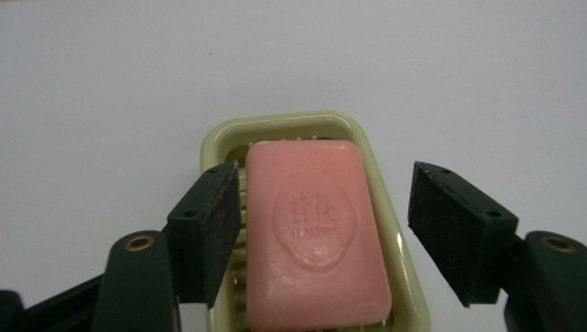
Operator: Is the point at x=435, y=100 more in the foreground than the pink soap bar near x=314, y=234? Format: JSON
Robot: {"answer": false}
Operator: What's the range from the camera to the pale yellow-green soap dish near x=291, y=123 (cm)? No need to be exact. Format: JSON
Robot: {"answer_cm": 16}
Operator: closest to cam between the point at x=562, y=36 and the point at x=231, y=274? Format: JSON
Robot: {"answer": "point at x=231, y=274"}
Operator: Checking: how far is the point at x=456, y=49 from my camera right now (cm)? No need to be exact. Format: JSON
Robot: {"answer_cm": 24}
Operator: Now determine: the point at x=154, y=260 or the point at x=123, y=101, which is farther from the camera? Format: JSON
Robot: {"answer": "point at x=123, y=101"}
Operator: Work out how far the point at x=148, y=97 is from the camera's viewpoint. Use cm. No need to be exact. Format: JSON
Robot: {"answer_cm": 20}
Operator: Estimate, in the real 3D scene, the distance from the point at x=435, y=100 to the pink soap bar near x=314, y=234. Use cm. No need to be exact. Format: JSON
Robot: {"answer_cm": 16}
